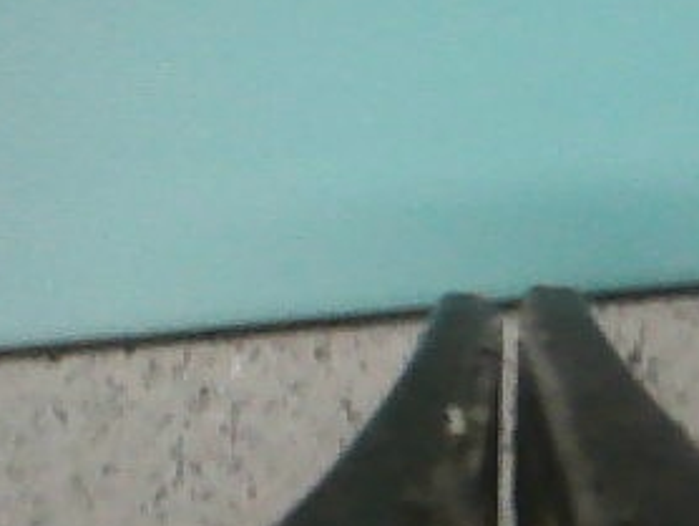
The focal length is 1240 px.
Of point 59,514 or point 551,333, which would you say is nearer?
point 551,333

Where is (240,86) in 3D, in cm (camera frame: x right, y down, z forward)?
(-1.7, -2.7, 19.2)

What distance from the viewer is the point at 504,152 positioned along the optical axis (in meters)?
0.199

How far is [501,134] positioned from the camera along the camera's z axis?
19.7 cm

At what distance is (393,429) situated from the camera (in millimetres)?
87

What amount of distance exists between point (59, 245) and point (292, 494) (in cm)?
5.7

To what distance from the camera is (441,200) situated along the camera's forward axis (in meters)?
0.206

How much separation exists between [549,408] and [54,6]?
4.76 inches

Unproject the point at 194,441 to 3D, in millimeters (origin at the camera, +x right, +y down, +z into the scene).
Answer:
(-25, 28, 213)

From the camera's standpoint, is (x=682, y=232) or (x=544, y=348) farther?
(x=682, y=232)

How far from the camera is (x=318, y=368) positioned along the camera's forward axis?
0.222m

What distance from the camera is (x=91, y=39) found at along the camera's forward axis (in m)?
0.187

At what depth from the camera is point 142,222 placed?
0.694 ft

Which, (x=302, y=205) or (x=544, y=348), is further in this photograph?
(x=302, y=205)

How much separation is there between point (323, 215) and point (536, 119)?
0.040 meters

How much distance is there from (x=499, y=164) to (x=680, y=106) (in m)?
0.031

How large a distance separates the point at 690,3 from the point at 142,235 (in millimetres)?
98

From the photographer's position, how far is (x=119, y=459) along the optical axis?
0.696 ft

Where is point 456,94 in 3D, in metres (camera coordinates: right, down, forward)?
(0.016, -0.026, 0.192)

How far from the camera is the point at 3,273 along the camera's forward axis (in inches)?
8.65

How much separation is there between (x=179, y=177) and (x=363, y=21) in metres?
0.042
